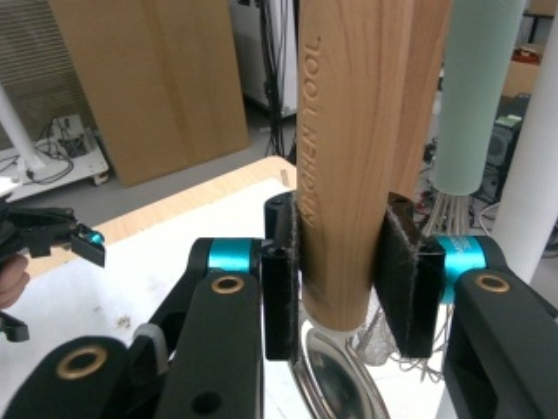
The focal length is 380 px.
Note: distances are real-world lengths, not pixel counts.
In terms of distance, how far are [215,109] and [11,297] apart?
1762mm

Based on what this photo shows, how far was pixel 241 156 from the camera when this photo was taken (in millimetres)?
2166

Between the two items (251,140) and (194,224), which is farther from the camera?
(251,140)

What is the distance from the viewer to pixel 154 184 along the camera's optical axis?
6.564 feet

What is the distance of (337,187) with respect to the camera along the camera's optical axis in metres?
0.083

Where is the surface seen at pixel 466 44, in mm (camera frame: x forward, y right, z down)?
(135, 69, -60)

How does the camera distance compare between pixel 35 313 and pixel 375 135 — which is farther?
pixel 35 313

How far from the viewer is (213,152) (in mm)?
2145

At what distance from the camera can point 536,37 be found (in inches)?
96.94

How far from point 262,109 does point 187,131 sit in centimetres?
66.6

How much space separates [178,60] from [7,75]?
1082mm

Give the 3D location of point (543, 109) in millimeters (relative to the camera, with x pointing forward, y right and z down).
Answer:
(112, 81, -31)

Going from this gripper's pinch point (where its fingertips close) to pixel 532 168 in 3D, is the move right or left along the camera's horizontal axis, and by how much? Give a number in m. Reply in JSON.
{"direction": "right", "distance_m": 0.071}

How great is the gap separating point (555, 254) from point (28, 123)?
2.762 m

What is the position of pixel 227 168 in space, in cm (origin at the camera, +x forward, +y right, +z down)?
(207.1, -27.5, -22.2)

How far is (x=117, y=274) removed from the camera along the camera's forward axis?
58.0cm

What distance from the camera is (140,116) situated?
1.861m

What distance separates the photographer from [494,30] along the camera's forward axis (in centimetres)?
12.9

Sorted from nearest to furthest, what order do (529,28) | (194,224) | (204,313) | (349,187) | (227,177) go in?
(204,313), (349,187), (194,224), (227,177), (529,28)

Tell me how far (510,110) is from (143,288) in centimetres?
158.0

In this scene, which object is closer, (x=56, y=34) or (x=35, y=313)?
(x=35, y=313)

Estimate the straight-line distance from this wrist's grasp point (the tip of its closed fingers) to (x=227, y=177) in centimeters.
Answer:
69.7

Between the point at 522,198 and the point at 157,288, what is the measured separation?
50.5 cm

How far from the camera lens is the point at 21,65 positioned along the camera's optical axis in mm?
2163

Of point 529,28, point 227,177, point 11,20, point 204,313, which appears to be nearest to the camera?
point 204,313

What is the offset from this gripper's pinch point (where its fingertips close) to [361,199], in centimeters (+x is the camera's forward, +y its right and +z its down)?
(-2.7, 0.4, -0.8)

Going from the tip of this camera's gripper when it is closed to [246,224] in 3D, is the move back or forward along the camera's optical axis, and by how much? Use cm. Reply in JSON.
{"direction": "forward", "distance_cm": 53.3}
